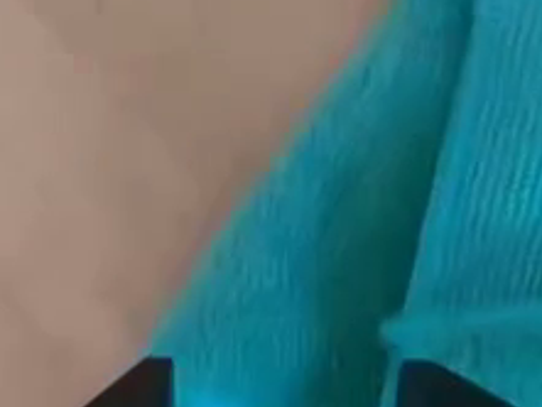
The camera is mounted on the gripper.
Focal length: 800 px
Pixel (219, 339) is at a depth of 15.2 centimeters.
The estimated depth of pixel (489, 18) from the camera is 15.0 centimeters.
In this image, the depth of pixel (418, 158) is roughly 15.5 centimeters.
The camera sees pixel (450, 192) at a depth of 14.7 centimeters.
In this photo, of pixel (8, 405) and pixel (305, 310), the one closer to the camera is pixel (305, 310).
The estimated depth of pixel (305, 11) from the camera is 17.1 centimeters.
